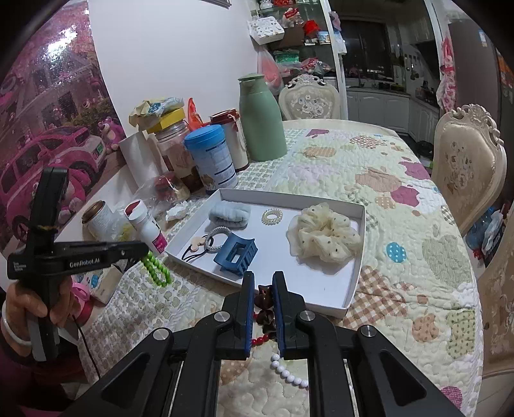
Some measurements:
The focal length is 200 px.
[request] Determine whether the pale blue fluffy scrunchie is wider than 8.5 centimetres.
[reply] No
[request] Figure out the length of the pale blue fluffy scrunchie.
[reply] Around 8.1 centimetres
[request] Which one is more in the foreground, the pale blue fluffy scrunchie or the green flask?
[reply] The pale blue fluffy scrunchie
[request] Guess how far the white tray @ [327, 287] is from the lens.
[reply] Around 26.7 centimetres
